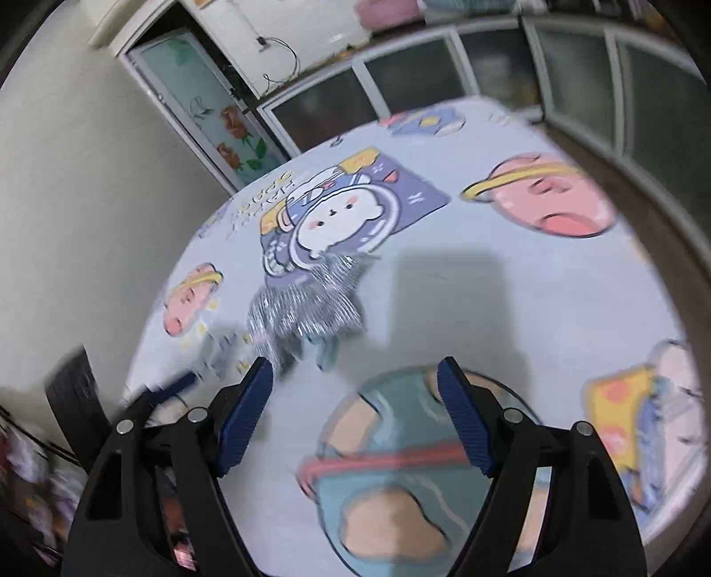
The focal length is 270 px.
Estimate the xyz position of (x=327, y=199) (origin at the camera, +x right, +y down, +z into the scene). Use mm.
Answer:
(-44, -140, 407)

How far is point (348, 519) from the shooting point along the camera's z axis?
0.138 m

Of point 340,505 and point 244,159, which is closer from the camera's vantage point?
point 340,505

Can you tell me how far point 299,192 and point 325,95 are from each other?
0.900 m

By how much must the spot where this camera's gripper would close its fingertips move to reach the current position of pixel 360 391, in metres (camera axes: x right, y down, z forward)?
(0.002, 0.044, 0.073)

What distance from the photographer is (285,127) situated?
112.8 cm

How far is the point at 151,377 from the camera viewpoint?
353mm

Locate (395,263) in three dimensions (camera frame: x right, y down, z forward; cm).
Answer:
(3.9, -2.5, 26.8)

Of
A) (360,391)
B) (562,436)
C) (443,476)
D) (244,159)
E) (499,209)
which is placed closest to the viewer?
(562,436)

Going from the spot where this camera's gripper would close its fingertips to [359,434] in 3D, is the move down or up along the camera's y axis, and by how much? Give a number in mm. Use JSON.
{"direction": "down", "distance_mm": 70}

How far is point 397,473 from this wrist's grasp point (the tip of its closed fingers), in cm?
9.3

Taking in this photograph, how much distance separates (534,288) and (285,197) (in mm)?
440

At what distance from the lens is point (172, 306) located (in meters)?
0.458

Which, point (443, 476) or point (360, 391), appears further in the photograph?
point (360, 391)

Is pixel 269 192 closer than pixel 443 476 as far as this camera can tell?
No

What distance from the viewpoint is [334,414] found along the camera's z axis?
198 mm

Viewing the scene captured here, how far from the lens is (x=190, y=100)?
148.3 centimetres

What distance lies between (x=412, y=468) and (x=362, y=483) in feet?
0.121

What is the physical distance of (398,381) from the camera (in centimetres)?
19.5

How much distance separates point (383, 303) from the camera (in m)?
0.246

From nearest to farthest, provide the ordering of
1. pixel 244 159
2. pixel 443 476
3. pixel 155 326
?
pixel 443 476, pixel 155 326, pixel 244 159

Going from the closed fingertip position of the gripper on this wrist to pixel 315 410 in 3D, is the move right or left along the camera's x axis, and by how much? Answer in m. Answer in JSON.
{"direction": "left", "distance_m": 0.035}

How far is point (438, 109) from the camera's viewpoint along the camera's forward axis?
46.1 centimetres

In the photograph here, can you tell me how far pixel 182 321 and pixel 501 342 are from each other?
47.0 cm

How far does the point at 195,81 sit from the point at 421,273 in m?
2.511

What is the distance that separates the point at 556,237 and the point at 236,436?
0.268 m

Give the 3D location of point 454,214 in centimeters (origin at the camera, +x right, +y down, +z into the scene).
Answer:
(10.5, -8.0, 27.1)
